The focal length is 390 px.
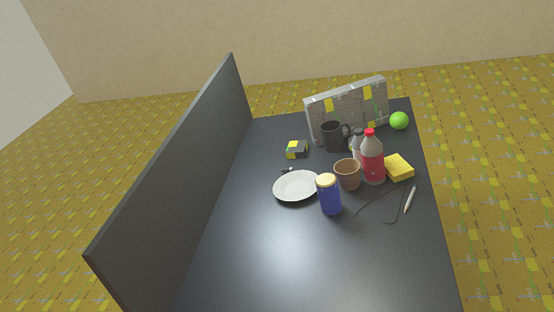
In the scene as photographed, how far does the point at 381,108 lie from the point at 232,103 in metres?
0.616

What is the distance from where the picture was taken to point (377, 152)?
1.201m

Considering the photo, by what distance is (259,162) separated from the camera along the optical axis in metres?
1.550

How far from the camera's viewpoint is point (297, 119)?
1.773 meters

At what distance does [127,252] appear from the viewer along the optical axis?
0.905m

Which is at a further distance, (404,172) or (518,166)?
(518,166)

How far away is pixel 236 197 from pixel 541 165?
2.005 meters

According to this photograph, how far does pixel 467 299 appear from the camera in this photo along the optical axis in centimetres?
177.9

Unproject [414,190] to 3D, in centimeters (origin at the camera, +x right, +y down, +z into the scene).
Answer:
(42.3, 10.6, 119.3)

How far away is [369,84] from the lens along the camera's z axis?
1455 mm

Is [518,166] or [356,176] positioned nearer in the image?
[356,176]

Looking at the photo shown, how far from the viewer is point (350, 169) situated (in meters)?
1.305

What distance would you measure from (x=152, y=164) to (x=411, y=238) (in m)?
0.728

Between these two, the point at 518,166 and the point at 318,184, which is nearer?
the point at 318,184

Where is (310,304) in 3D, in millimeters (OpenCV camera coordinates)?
(84, 367, 961)

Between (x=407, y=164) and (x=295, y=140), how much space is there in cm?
47.1

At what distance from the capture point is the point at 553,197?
7.016 ft
